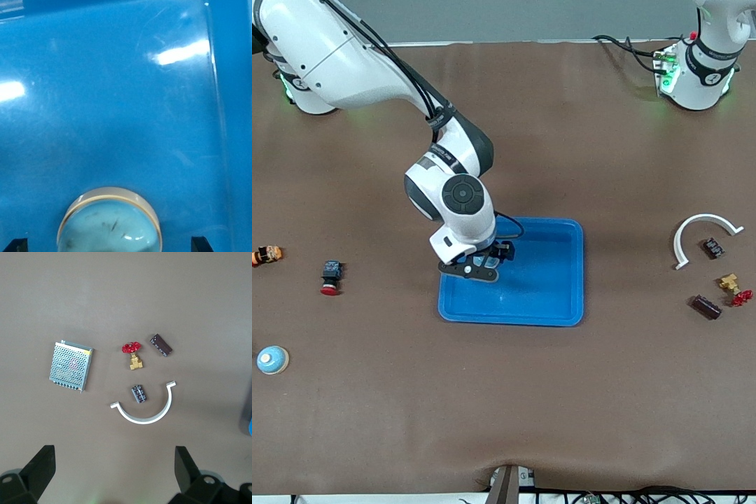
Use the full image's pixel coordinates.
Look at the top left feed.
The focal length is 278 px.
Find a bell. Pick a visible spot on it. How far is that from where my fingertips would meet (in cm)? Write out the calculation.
Where the fingertips would meet: at (109, 242), depth ≈ 16.4 cm
Bell: at (109, 243), depth ≈ 14.3 cm
Ahead = object depth - fingertip depth = 14.3 - 16.4 = -2.1 cm
Right of the fingertips ≈ 0.2 cm
Down from the fingertips ≈ -0.7 cm
Distance = sqrt(ahead^2 + right^2 + down^2) = sqrt((-2.1)^2 + 0.2^2 + (-0.7)^2) = 2.2 cm
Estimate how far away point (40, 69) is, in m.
0.163
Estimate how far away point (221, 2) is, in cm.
14.5
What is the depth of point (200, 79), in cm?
16.1
